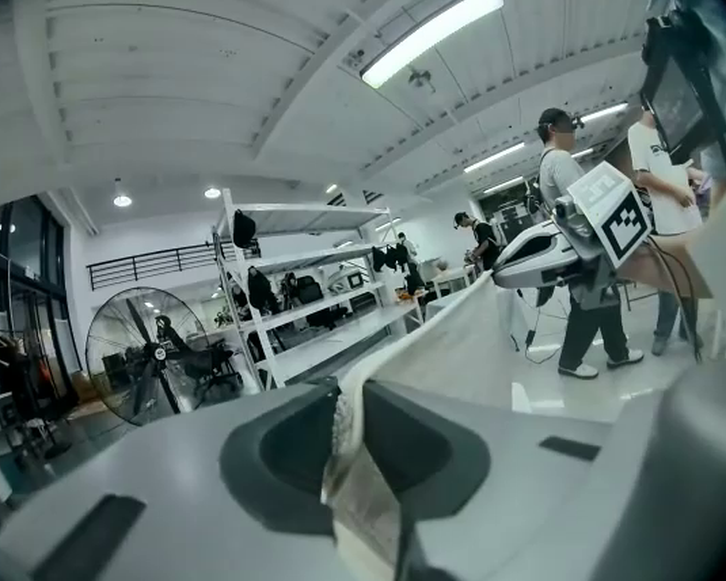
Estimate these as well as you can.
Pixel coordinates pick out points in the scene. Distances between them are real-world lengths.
Calculate the distance from point (381, 254) to point (352, 333).
=> The Euclidean distance from point (381, 254) to point (352, 333) measures 0.87 m.
How far is point (160, 251) to point (346, 365)?
=> The distance from point (160, 251) to point (346, 365) is 6.61 m.
Depth reading at point (381, 254)?
=> The depth of point (381, 254) is 2.14 m.
Which object has the greater depth, point (352, 333) or point (160, 251)?
=> Of point (352, 333) and point (160, 251), the more distant from the viewpoint is point (160, 251).
